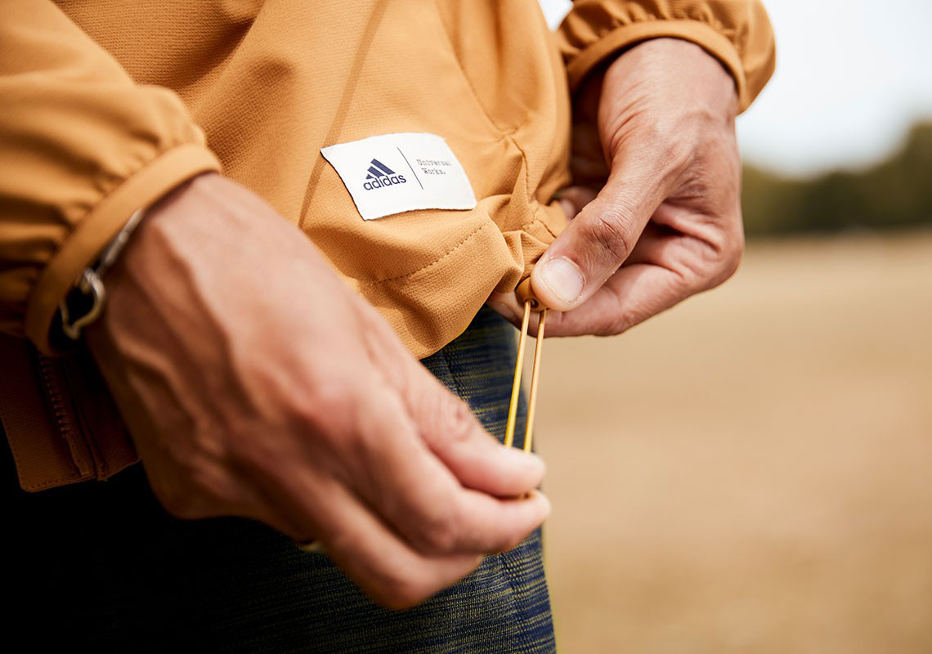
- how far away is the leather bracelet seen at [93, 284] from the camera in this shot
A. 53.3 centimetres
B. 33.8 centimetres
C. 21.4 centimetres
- B.
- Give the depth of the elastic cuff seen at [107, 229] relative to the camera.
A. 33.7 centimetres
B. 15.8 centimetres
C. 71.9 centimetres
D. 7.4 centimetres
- A.
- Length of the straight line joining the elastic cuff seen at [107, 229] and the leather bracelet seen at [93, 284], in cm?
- 1.7 centimetres.
